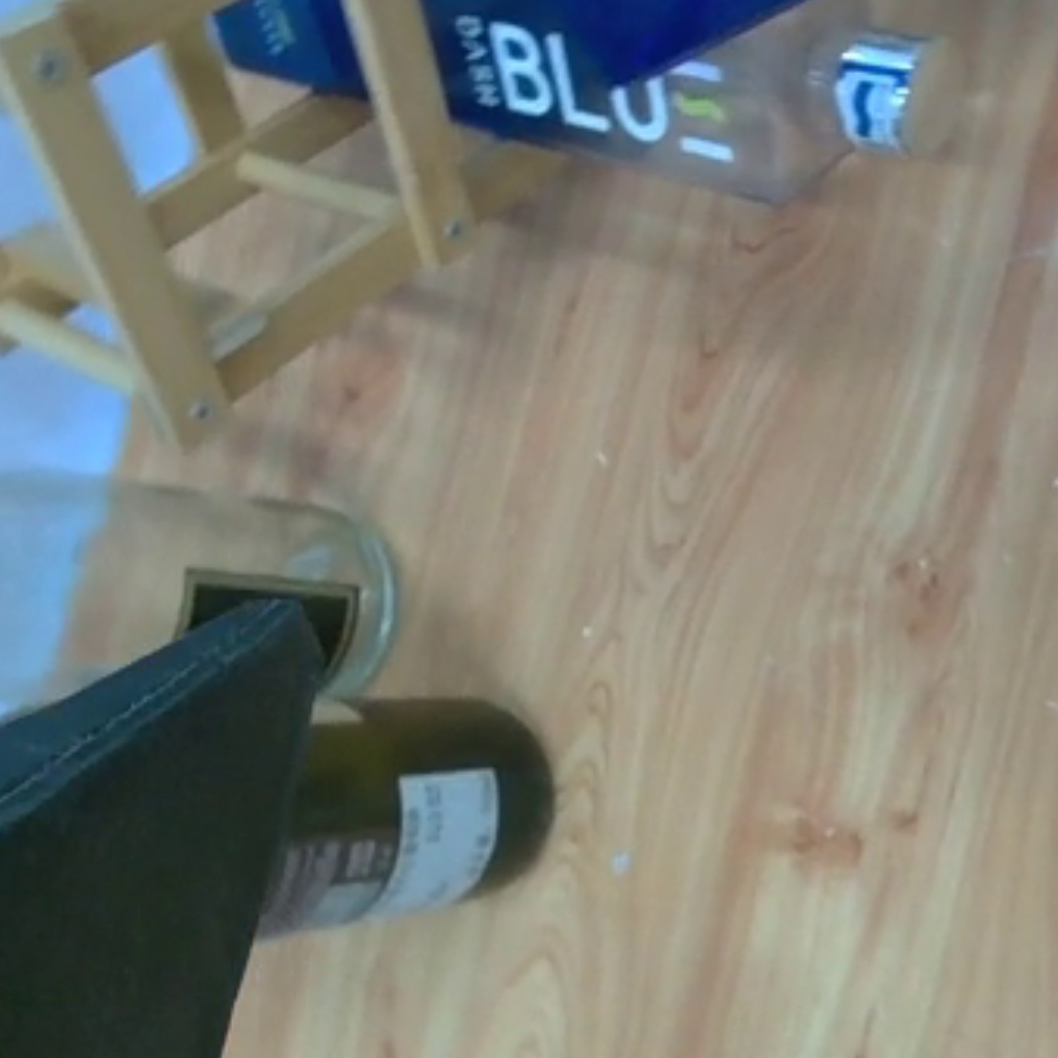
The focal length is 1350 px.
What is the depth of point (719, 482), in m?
0.476
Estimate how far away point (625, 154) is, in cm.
41.6
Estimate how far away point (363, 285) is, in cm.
43.4
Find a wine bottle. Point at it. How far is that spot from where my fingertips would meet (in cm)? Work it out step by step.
Where the fingertips would meet: at (697, 647), depth ≈ 14.9 cm
Wine bottle: at (419, 825), depth ≈ 43.2 cm
Forward = object depth - fingertip depth = 43.2 - 14.9 = 28.3 cm
Right of the fingertips ≈ -9.1 cm
Down from the fingertips ≈ 9.3 cm
Straight-line distance = sqrt(forward^2 + right^2 + down^2) = sqrt(28.3^2 + (-9.1)^2 + 9.3^2) = 31.1 cm
